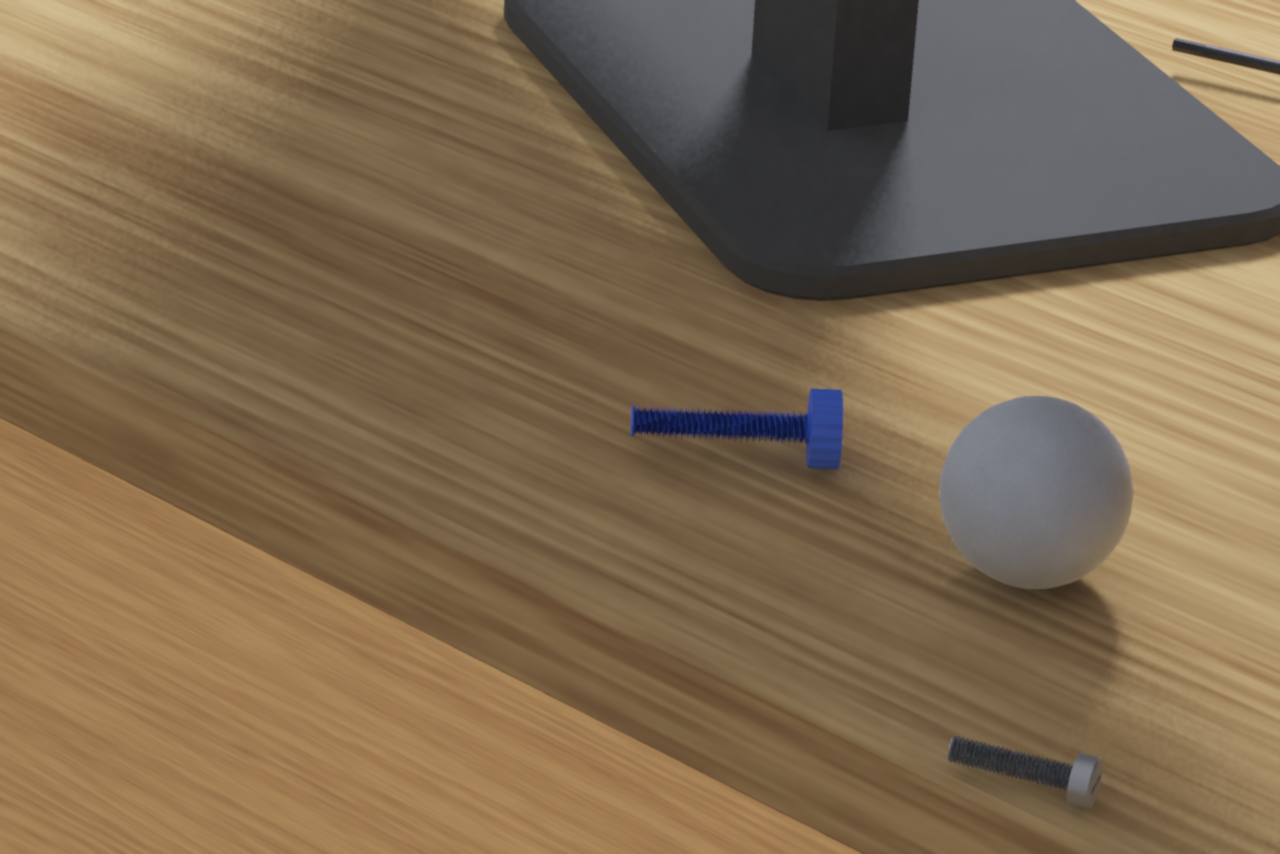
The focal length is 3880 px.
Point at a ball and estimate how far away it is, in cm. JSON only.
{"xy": [1036, 492], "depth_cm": 86.3}
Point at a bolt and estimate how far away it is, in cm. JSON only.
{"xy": [808, 427], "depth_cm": 92.9}
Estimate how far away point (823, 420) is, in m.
0.924
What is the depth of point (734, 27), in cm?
115.0
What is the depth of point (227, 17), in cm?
116.4
